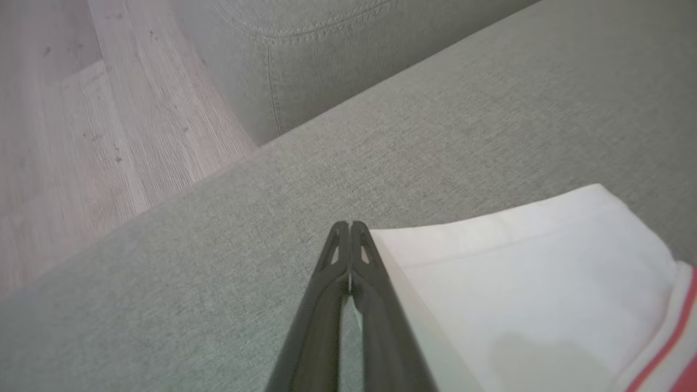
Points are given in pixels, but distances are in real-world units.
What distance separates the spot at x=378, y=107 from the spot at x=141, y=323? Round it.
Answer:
About 7 inches
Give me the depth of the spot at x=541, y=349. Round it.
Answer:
About 4 inches
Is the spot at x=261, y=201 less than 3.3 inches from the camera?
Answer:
No
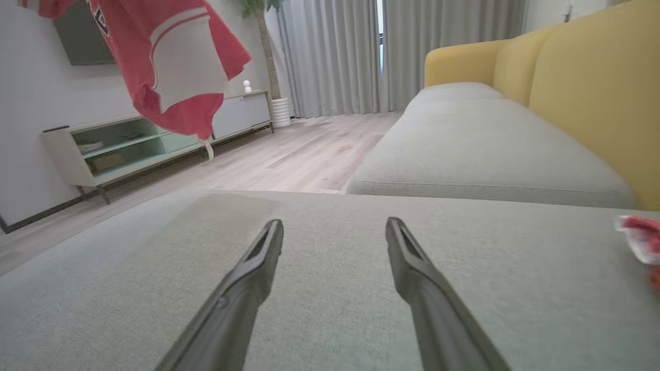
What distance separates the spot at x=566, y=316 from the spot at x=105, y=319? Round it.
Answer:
About 16 inches
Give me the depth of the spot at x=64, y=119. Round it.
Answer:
About 63 inches
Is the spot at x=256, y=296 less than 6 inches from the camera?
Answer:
Yes
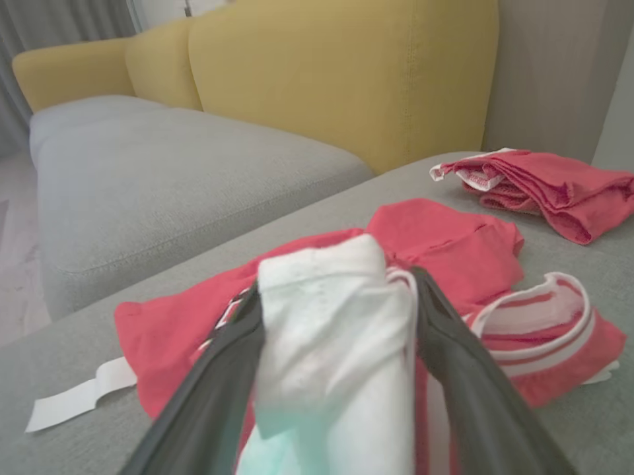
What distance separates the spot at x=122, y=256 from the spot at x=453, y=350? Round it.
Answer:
About 17 inches
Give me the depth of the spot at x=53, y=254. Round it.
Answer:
About 17 inches
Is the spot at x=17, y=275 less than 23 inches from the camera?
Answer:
No
